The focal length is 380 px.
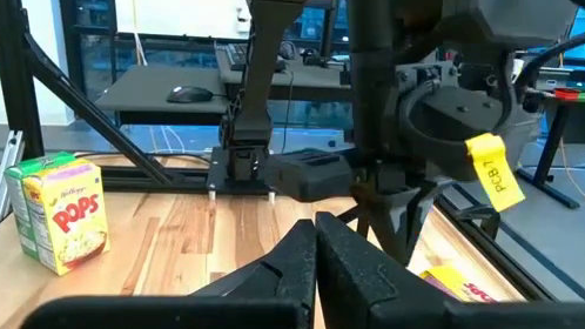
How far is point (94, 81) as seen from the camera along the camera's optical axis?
340.5 centimetres

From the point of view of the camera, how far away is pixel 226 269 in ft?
1.656

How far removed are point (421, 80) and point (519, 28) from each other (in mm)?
76

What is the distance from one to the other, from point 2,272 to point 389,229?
1.554ft

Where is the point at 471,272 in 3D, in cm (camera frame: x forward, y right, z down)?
(55.0, 25.6, 15.4)

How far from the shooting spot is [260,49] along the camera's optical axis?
0.516 meters

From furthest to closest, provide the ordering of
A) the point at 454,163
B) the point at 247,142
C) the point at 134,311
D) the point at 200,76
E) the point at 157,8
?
the point at 157,8, the point at 200,76, the point at 247,142, the point at 454,163, the point at 134,311

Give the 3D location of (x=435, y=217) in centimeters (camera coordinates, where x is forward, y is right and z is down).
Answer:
(68.9, 25.5, 9.6)

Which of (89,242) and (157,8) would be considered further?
(157,8)

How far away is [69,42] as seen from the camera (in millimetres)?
3251

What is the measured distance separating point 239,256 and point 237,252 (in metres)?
0.010

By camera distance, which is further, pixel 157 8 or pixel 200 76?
pixel 157 8

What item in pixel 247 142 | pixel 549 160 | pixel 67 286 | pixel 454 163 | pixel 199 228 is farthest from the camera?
pixel 549 160

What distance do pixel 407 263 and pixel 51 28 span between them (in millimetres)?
3702

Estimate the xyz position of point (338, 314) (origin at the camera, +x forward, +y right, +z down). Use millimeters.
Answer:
(79, 9, 31)

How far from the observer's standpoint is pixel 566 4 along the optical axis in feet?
0.546

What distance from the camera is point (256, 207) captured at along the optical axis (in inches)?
26.31

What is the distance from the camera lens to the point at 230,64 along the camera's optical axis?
1.174 meters

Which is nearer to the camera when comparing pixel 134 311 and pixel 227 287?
pixel 134 311

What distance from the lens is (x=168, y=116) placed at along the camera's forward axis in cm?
99.4

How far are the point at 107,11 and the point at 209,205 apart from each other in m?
3.177

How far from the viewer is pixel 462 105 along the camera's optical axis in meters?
0.226

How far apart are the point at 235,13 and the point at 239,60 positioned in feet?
6.087
